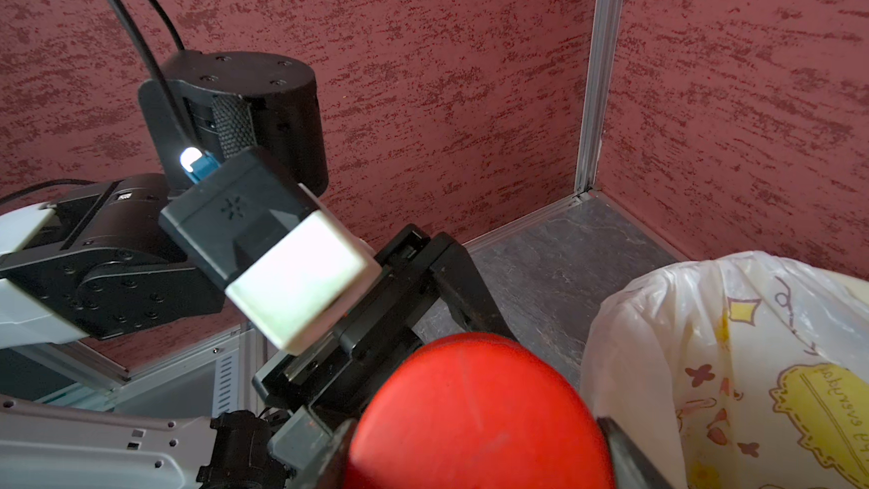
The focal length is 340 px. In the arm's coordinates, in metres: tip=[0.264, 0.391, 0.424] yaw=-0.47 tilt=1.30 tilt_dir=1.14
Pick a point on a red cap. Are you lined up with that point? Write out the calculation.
Red cap: pixel (480, 469)
Where the gripper would land if lowered vertically: (475, 444)
Offset right in the image: about 0.003 m
Offset up in the image: about -0.011 m
Image right, in the arm's axes = (cos(yaw), sin(yaw)) = (cos(-0.47), sin(-0.47)) = (0.892, -0.453)
Image up, in the arm's axes = (-sin(yaw), cos(yaw)) = (0.453, 0.892)
Move = offset right * image right + offset up * image up = 0.003 * (0.892, -0.453) + (-0.011) * (0.453, 0.892) = (-0.002, -0.011) m
New position = tip + move = (0.264, 0.391) + (-0.002, -0.011) = (0.262, 0.380) m
Length of the move = sqrt((-0.002)^2 + (-0.011)^2) = 0.011 m
Lined up (within 0.02 m)? 0.011 < 0.02, so yes
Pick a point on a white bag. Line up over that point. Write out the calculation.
White bag: pixel (810, 454)
Where the gripper would land if lowered vertically: (475, 444)
Offset right in the image: about 0.245 m
Offset up in the image: about 0.064 m (measured parallel to the ground, though from here the point appears below the landing spot)
Image right, in the arm's axes = (cos(yaw), sin(yaw)) = (cos(-0.47), sin(-0.47)) = (0.892, -0.453)
Image up, in the arm's axes = (-sin(yaw), cos(yaw)) = (0.453, 0.892)
Move = offset right * image right + offset up * image up = 0.245 * (0.892, -0.453) + 0.064 * (0.453, 0.892) = (0.248, -0.054) m
New position = tip + move = (0.264, 0.391) + (0.248, -0.054) = (0.512, 0.337) m
Length of the move = sqrt(0.248^2 + (-0.054)^2) = 0.254 m
Already lined up (within 0.02 m)? 0.254 >= 0.02, so no
